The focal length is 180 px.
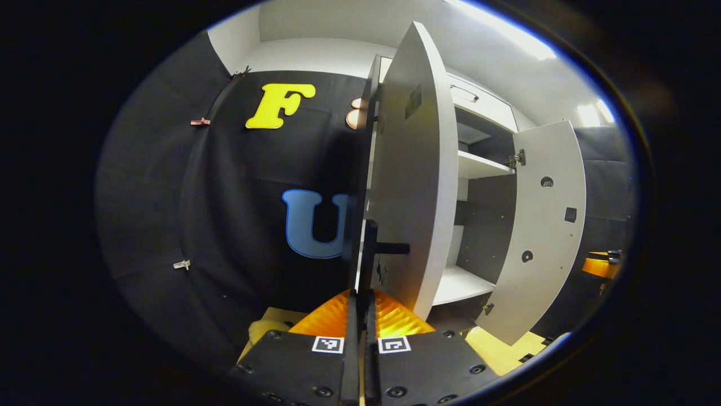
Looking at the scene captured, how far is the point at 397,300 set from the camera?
140 millimetres

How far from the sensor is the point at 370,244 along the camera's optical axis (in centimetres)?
12.1

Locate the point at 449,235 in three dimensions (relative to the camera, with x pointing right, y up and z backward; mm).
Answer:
(59, -23, -108)

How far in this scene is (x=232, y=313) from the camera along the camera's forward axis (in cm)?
63.3

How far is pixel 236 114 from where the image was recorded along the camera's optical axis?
0.628m

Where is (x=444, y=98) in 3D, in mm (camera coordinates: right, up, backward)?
(64, 92, -102)

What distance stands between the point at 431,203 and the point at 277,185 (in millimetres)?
703

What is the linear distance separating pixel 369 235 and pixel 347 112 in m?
0.798

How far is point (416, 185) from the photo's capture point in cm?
14.2

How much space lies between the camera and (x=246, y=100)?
0.631 meters

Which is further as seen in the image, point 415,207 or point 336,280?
point 336,280

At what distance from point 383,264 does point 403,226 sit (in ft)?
0.233

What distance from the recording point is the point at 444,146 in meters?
0.105

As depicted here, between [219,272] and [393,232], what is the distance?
0.918 meters

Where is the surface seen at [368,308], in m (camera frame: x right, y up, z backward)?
(0.006, -0.078, -0.102)

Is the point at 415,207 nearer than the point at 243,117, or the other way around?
the point at 415,207

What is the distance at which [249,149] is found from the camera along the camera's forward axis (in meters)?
0.656

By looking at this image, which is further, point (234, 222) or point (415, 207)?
point (234, 222)

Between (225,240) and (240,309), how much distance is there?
447 mm

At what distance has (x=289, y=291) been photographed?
71.1cm

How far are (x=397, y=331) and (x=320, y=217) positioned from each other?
683 millimetres
